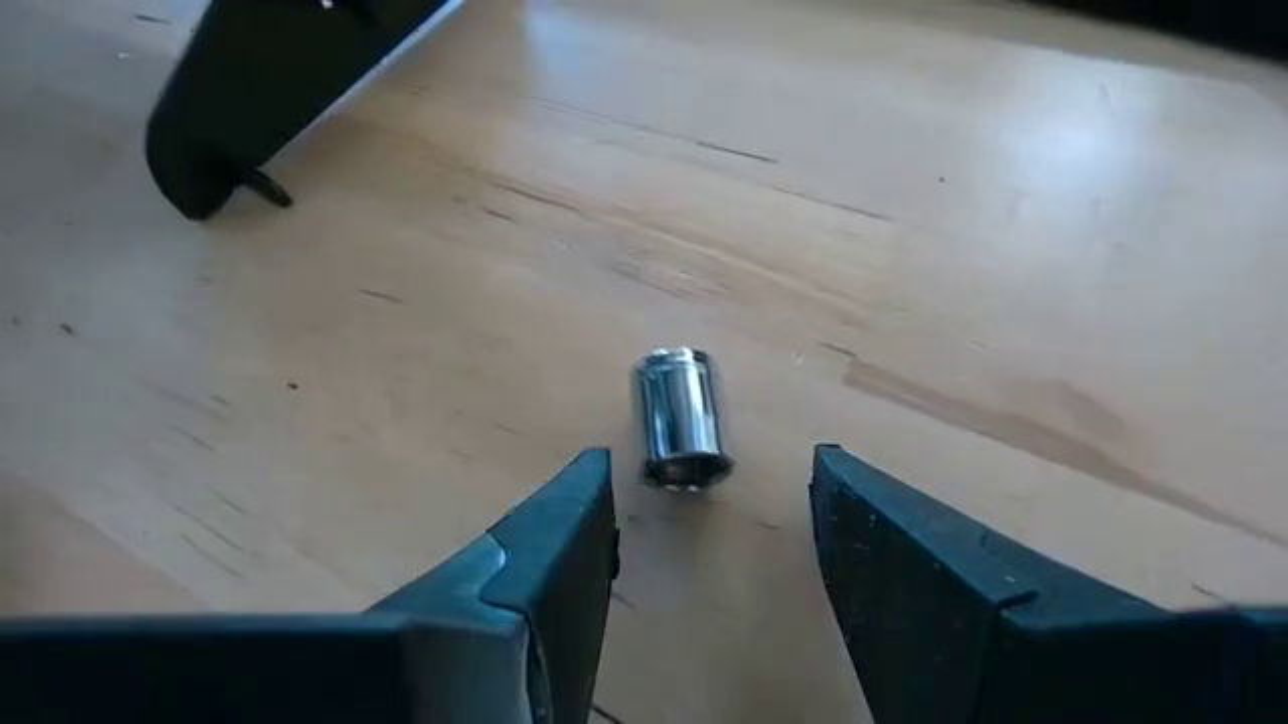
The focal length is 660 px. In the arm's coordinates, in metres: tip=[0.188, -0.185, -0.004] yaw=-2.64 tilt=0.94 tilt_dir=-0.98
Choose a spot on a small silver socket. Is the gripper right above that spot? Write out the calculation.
Small silver socket: at (679, 417)
Going straight down, the gripper lands at: (719, 488)
Offset right in the image ≈ -0.006 m
Offset up in the image ≈ 0.010 m
Image right, in the arm's axes = (cos(yaw), sin(yaw)) = (cos(-2.64), sin(-2.64)) = (-0.877, -0.481)
Image up, in the arm's axes = (-sin(yaw), cos(yaw)) = (0.481, -0.877)
Move = offset right · image right + offset up · image up = -0.006 · (-0.877, -0.481) + 0.010 · (0.481, -0.877) = (0.010, -0.006) m
Goal = tip + move = (0.188, -0.185) + (0.010, -0.006) = (0.198, -0.191) m
Length of the move = √(0.010² + (-0.006)²) = 0.012 m
Lined up (within 0.02 m)? 0.012 < 0.02, so yes
